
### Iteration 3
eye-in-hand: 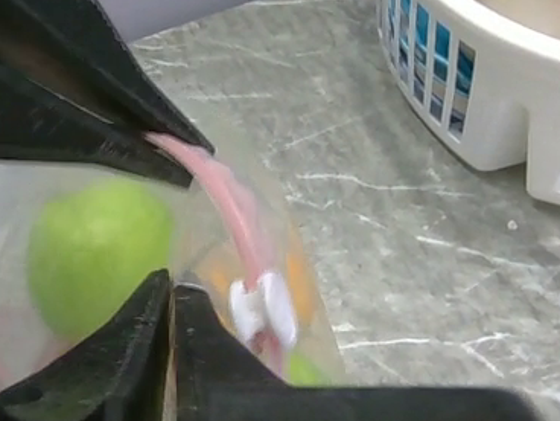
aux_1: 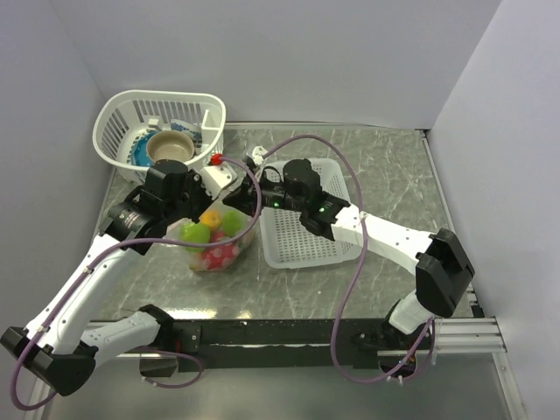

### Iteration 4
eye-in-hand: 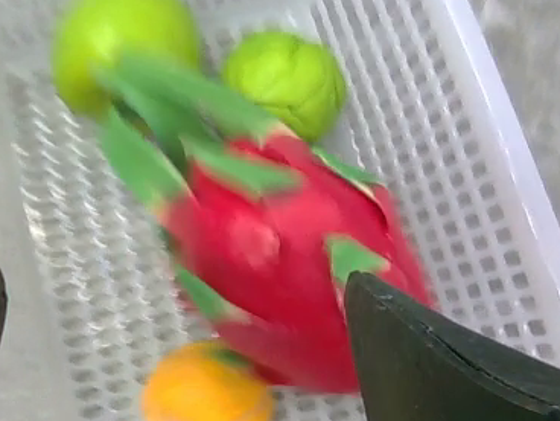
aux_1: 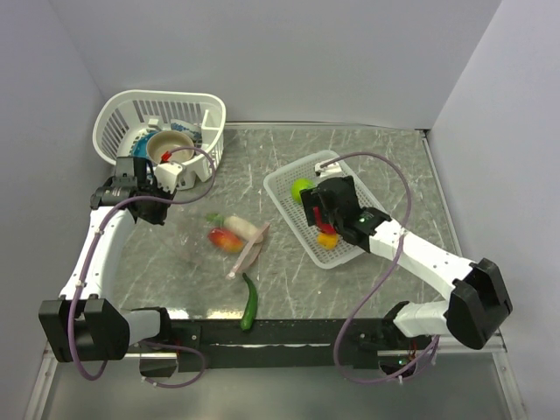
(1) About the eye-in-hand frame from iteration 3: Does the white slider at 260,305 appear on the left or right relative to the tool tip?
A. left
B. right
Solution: B
